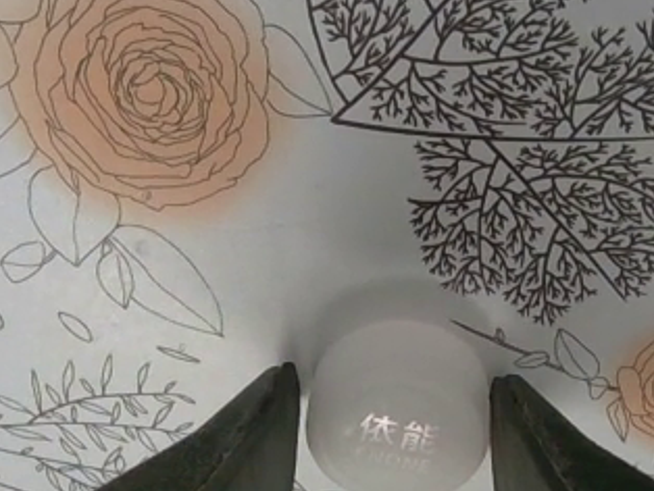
point <515, 227> range from camera	132 mm
the whitish cap at <396, 419> range from camera	136 mm
point <7, 435> range from camera	166 mm
point <178, 435> range from camera	161 mm
point <151, 192> range from camera	137 mm
point <9, 234> range from camera	145 mm
point <555, 152> distance from the whitish cap at <396, 419>	51 mm
point <69, 132> depth estimate	135 mm
